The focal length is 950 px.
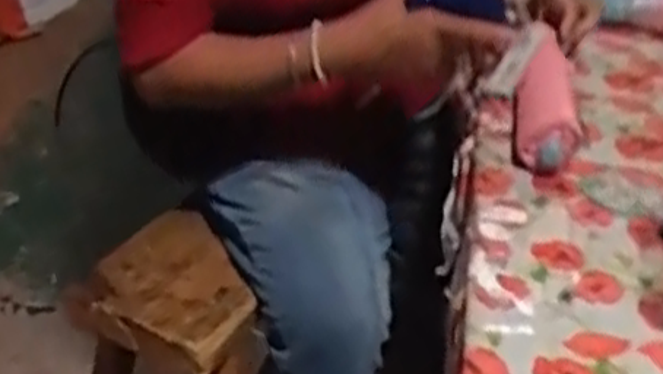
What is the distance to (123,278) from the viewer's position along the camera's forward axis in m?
0.999

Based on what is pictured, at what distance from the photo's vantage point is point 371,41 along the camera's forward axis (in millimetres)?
887

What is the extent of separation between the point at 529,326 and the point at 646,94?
14.89 inches

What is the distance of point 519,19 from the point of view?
0.886m

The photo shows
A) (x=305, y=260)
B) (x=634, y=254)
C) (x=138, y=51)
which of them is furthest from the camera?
(x=305, y=260)

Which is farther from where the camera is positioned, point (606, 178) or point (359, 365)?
point (359, 365)

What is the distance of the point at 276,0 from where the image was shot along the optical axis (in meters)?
0.927

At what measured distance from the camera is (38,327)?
172.3 cm

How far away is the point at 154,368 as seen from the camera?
1.396m

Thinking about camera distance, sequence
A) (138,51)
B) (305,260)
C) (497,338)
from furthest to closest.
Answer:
(305,260) → (138,51) → (497,338)

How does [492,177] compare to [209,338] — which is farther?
[209,338]

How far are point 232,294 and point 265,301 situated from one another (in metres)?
0.053

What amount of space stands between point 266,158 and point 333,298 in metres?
0.183

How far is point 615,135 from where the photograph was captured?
2.839 ft

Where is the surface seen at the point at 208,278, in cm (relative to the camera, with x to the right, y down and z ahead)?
(-13.1, 9.7, 100.5)

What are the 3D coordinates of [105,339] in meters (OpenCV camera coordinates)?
(-0.235, 0.159, 0.989)

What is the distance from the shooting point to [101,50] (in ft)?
3.979

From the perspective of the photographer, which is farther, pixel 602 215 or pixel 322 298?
pixel 322 298

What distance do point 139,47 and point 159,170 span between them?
0.243m

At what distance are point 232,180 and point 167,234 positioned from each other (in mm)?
105

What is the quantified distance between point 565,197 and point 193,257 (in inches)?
16.86

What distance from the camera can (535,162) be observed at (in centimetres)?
79.6

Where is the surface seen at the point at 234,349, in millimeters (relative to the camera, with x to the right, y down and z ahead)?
(-99, 167, 971)
